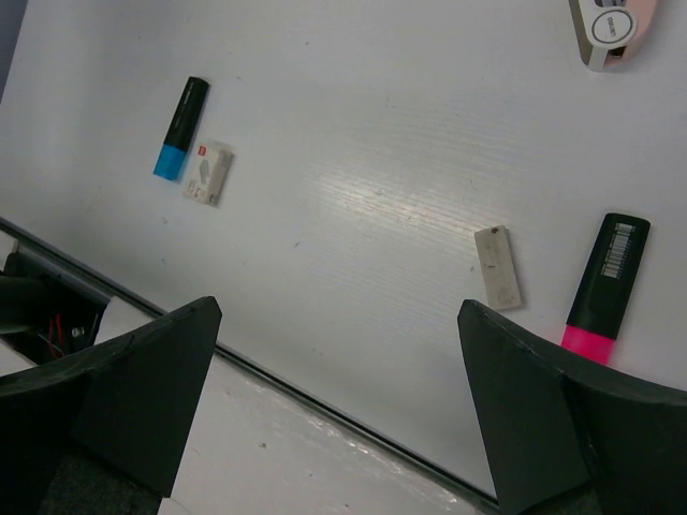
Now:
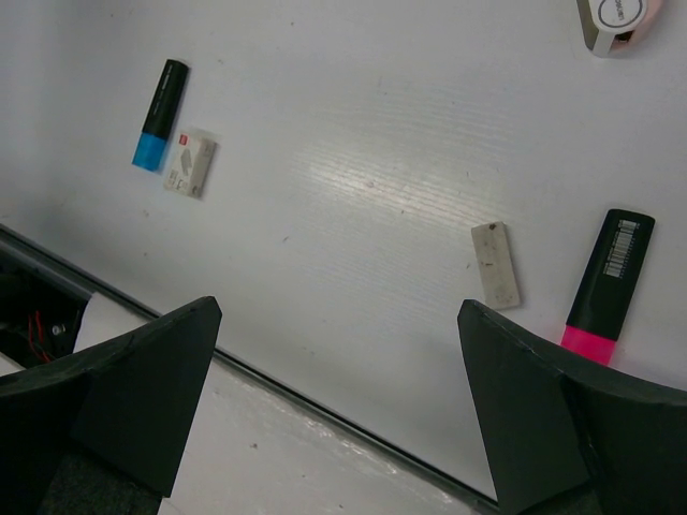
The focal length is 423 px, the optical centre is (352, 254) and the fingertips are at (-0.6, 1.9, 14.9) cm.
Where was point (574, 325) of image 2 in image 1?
[574, 325]
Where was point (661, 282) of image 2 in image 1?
[658, 283]
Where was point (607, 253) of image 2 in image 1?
[604, 255]
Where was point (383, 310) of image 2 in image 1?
[390, 312]
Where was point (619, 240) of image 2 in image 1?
[616, 243]
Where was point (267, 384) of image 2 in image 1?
[276, 385]
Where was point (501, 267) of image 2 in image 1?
[503, 269]
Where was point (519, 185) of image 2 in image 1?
[520, 191]
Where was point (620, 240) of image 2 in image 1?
[617, 243]
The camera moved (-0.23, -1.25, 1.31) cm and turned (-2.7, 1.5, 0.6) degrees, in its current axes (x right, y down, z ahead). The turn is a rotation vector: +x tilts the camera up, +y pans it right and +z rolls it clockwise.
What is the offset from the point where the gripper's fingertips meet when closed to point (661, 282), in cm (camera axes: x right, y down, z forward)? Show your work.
Match in image 1: (658, 283)
Lens distortion: small
Corrected for the turn = (658, 283) rotated by (2.7, -1.5, -0.6) degrees = (641, 260)
Shift in y = 260 - 282 = -22 px
Pixels from centre = 260 - 254 = 6 px
Depth = (focal length · move down - pixels from centre · move ahead) / shift = (423 · (-1.25) - 6 · 1.31) / (-22) = (-528.75 - 7.86) / (-22) = -536.61 / (-22) = 24.4 cm
Right of the camera ≈ 18.1 cm
Down from the camera ≈ 1.7 cm
From the fingertips = (right, down, depth) - fingertips = (18.1, 1.7, 24.4) - (-0.6, 1.9, 14.9) = (18.7, -0.2, 9.5) cm
Between the fingers? no
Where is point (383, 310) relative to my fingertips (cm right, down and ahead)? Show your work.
Match in image 1: (390, 312)
Lens distortion: small
Corrected for the turn = (390, 312) rotated by (2.7, -1.5, -0.6) degrees = (379, 291)
Shift in y = 291 - 310 = -19 px
Pixels from centre = 291 - 254 = 37 px
Depth = (focal length · move down - pixels from centre · move ahead) / shift = (423 · (-1.25) - 37 · 1.31) / (-19) = (-528.75 - 48.47) / (-19) = -577.22 / (-19) = 30.4 cm
Right of the camera = (x - centre x) · depth / focal length = (383 - 352) · 30.4 / 423 = 2.2 cm
Down from the camera = (y - centre y) · depth / focal length = (310 - 254) · 30.4 / 423 = 4.0 cm
From the fingertips = (right, down, depth) - fingertips = (2.2, 4.0, 30.4) - (-0.6, 1.9, 14.9) = (2.8, 2.1, 15.5) cm
Between the fingers? no
